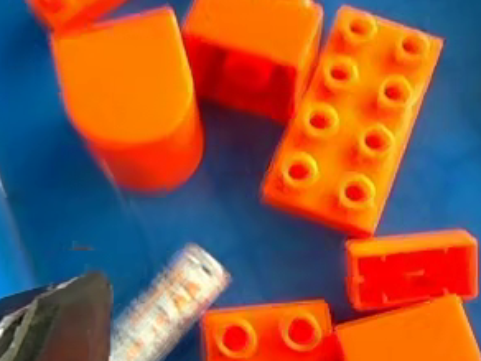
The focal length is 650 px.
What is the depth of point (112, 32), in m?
0.155
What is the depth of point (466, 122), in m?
0.182
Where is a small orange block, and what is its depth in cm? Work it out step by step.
Position in the image: (331, 173)
Opposite edges: (301, 102), (408, 141)
Span in the image = sqrt((408 - 301)^2 + (141 - 102)^2) = 114 px
True span: about 2.9 cm
Depth = focal length * true span / span in the image = 650 * 2.9 / 114 = 16.5 cm
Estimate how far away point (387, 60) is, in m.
0.175
